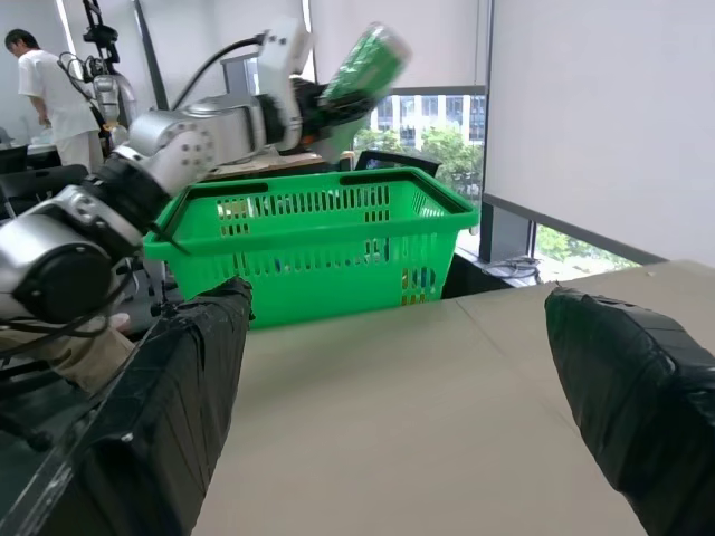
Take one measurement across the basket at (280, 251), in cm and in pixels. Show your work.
Real size ~ 33.9 cm
Opposite edges: (165, 261), (455, 236)
Apparent size = sqrt((455 - 165)**2 + (261 - 236)**2) = 291 px
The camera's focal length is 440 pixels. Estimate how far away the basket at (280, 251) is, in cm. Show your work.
Depth = focal length * real size / apparent size = 440 * 33.9 / 291 = 51.3 cm
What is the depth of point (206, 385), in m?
0.072
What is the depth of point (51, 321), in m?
0.317
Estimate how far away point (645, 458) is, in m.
0.067
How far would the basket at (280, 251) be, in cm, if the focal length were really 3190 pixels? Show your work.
Depth = focal length * real size / apparent size = 3190 * 33.9 / 291 = 371.6 cm
